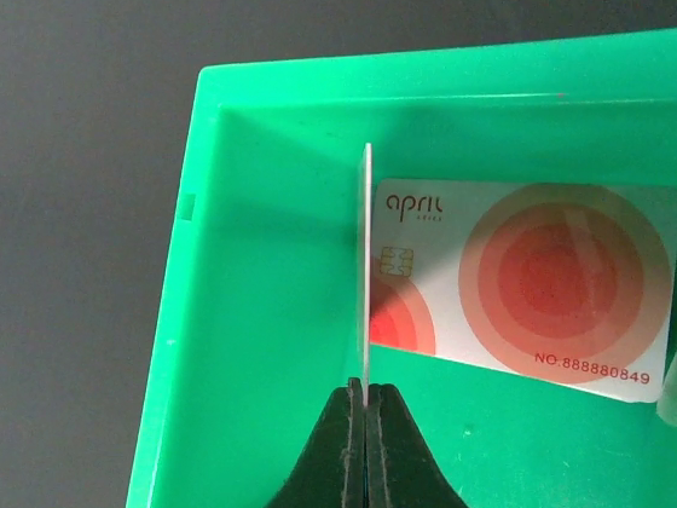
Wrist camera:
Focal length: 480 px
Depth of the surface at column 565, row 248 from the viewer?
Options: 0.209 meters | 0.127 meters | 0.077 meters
0.127 meters
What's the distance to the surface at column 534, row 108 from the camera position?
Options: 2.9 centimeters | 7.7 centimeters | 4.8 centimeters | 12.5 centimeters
7.7 centimeters
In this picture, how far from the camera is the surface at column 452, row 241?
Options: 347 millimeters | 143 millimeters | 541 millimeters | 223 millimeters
143 millimeters
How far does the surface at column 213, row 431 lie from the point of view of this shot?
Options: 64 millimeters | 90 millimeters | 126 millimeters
126 millimeters
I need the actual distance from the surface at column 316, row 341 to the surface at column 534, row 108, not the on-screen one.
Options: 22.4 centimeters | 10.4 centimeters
10.4 centimeters
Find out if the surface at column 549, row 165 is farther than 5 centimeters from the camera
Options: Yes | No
Yes
